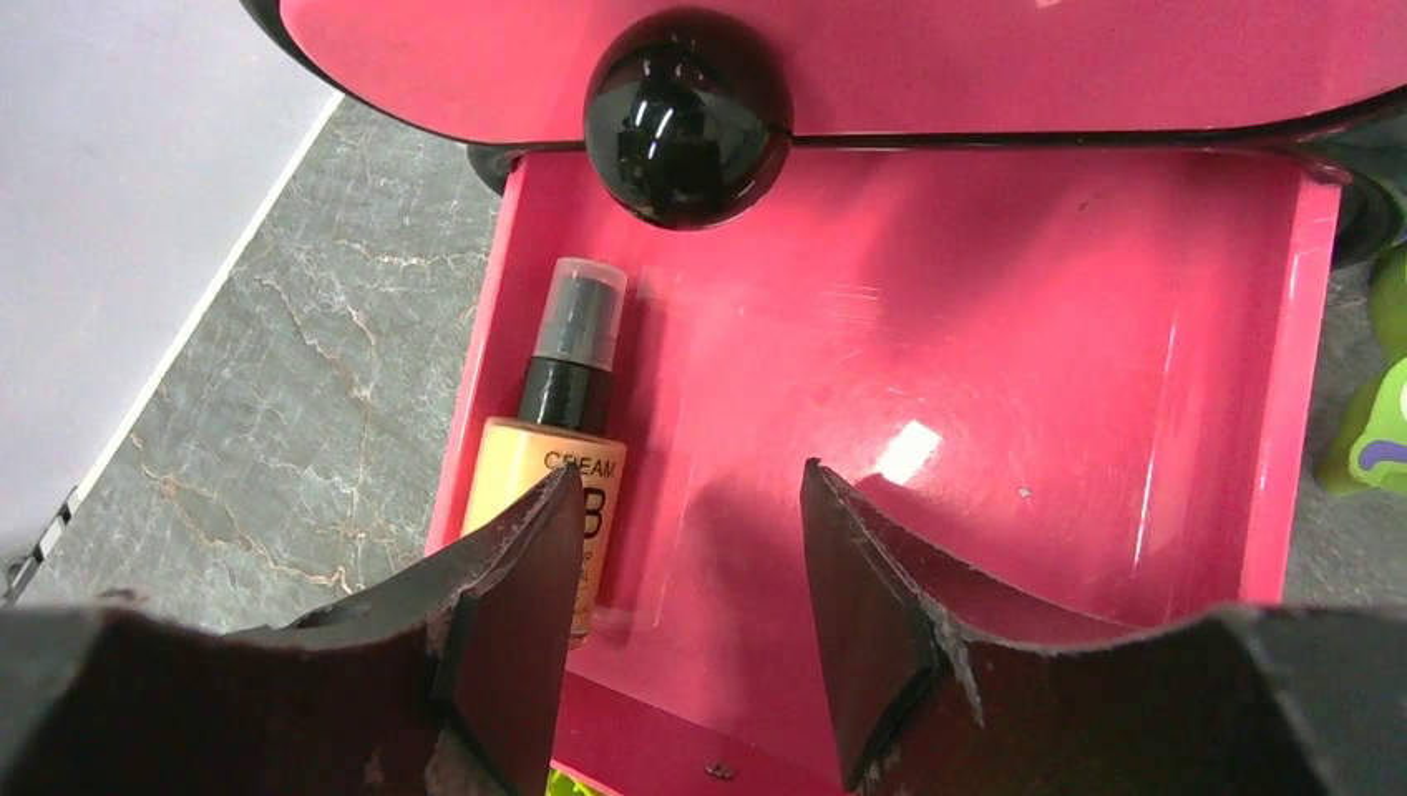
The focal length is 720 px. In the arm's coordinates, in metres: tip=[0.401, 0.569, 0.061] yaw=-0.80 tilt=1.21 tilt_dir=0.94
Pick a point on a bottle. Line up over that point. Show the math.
Bottle: at (550, 438)
Where the gripper would land: (749, 501)
Error right in the image ~ -0.038 m
Error up in the image ~ 0.013 m
Image right, in the arm's axes = (cos(yaw), sin(yaw)) = (cos(-0.80), sin(-0.80)) = (0.697, -0.717)
Image up, in the arm's axes = (-sin(yaw), cos(yaw)) = (0.717, 0.697)
Move = error right * image right + error up * image up = -0.038 * (0.697, -0.717) + 0.013 * (0.717, 0.697) = (-0.017, 0.036) m
New position = tip + move = (0.401, 0.569) + (-0.017, 0.036) = (0.384, 0.605) m
Distance to move = sqrt((-0.017)**2 + 0.036**2) = 0.040 m
Already lined up (within 0.02 m)? 0.040 >= 0.02, so no
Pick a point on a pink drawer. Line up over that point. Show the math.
Pink drawer: at (1009, 327)
Where the gripper would land: (749, 501)
Error right in the image ~ 0.065 m
Error up in the image ~ 0.032 m
Image right, in the arm's axes = (cos(yaw), sin(yaw)) = (cos(-0.80), sin(-0.80)) = (0.697, -0.717)
Image up, in the arm's axes = (-sin(yaw), cos(yaw)) = (0.717, 0.697)
Move = error right * image right + error up * image up = 0.065 * (0.697, -0.717) + 0.032 * (0.717, 0.697) = (0.068, -0.024) m
New position = tip + move = (0.401, 0.569) + (0.068, -0.024) = (0.469, 0.545) m
Distance to move = sqrt(0.068**2 + (-0.024)**2) = 0.072 m
Already lined up (within 0.02 m)? 0.072 >= 0.02, so no
